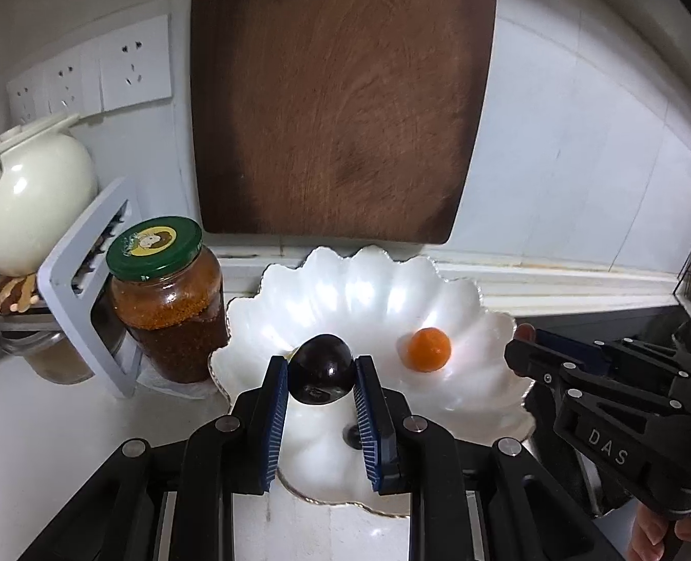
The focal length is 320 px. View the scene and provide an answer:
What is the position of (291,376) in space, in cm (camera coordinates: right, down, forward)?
(-2.0, 3.6, 11.3)

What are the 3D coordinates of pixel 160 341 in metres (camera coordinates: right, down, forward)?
(-0.147, 0.049, 0.217)

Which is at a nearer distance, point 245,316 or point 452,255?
point 245,316

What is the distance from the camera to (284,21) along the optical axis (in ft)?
0.616

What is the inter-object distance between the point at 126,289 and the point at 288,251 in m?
0.203

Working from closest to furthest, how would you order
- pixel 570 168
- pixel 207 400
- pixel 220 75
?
pixel 220 75
pixel 207 400
pixel 570 168

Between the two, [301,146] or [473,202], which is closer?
[301,146]

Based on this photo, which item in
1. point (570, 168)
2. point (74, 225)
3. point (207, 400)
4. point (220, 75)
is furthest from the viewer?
point (570, 168)

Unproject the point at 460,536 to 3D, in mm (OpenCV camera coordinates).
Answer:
(23, 47, 41)

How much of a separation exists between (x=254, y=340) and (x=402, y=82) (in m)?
0.266

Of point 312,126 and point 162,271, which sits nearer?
point 162,271

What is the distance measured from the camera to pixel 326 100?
9.34 inches

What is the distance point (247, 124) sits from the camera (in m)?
0.243

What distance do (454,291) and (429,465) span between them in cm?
29.9

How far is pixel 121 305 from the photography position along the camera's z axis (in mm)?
198

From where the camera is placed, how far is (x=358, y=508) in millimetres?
204

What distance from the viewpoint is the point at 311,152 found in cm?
26.6

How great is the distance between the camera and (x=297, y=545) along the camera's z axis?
0.571ft

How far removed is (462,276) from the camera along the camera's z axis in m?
0.399

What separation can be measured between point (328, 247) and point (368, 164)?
0.117 m

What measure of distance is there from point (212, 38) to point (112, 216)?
0.605 ft

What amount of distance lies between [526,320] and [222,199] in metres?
0.409

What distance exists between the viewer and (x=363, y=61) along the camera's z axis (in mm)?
217
